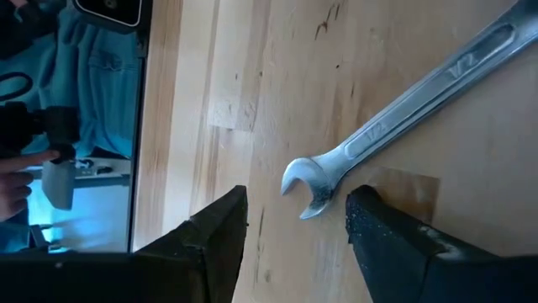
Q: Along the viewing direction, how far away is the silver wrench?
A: ~62 mm
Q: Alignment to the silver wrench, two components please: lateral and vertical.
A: 44 mm to the right and 59 mm up
